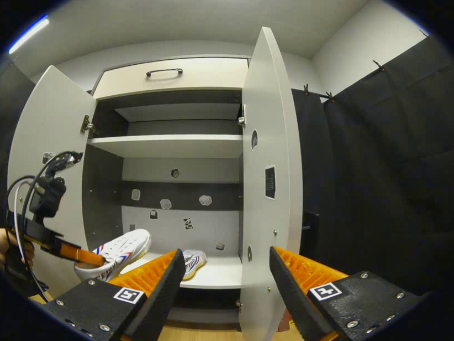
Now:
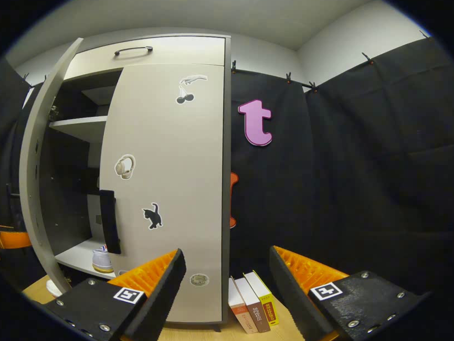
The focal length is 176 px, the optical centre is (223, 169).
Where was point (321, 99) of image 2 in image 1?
[338, 109]
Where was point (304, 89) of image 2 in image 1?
[322, 100]
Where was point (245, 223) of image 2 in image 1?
hidden
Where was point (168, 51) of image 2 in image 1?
[196, 73]
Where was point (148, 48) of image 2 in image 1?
[178, 71]
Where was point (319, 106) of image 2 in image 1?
[337, 115]
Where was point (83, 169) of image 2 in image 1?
[118, 182]
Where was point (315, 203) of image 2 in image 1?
[336, 210]
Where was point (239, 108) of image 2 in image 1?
hidden
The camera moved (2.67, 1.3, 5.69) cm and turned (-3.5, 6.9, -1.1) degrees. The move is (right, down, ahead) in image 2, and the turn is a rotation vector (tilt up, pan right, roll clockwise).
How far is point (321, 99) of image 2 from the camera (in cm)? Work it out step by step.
Same point in image 1: (338, 109)
Lens distortion: too large to triangulate
Depth by eye ≈ 88.5 cm
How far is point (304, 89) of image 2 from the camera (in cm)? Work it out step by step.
Same point in image 1: (322, 100)
Lens distortion: too large to triangulate
Depth by eye ≈ 100.3 cm
